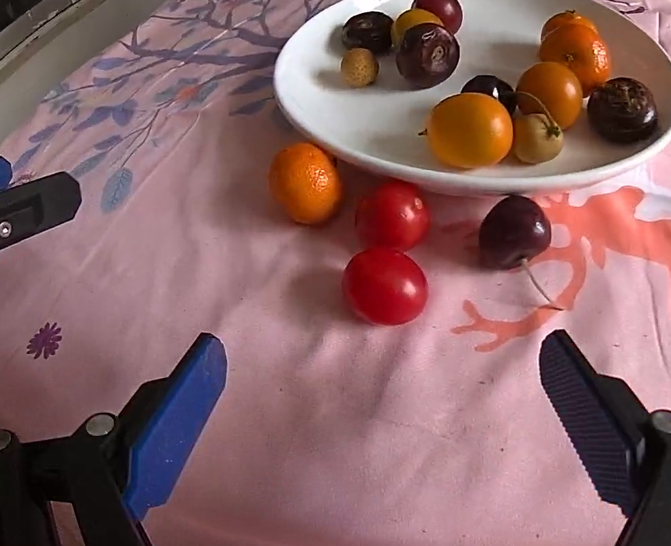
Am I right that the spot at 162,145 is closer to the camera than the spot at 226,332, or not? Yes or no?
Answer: No.
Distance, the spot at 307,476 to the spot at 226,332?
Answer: 7.1 cm.
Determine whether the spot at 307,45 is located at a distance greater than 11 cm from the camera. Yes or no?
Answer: Yes.
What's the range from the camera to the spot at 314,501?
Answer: 13.1 cm.
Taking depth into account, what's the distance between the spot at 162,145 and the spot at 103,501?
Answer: 26.3 cm.
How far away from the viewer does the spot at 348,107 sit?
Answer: 23.6 cm.
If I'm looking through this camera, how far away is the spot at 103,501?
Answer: 5.5 cm.
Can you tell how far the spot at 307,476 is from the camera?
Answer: 13.7 cm.
